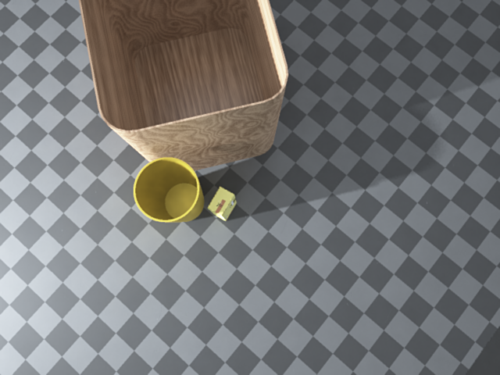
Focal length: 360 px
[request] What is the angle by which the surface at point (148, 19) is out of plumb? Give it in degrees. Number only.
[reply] 0
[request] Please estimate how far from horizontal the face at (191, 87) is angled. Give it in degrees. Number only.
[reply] 0
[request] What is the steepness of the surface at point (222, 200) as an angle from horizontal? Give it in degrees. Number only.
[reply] 0
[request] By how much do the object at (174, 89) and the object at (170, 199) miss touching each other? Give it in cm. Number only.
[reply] 0.5
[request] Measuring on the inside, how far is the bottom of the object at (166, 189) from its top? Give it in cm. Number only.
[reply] 10.6
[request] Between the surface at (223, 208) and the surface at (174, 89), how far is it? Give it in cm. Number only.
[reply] 21.6
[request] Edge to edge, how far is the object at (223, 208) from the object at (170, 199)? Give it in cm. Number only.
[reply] 1.1
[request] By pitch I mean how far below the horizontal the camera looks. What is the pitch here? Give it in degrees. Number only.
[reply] 80
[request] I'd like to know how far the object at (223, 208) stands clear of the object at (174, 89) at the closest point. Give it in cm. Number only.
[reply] 4.6
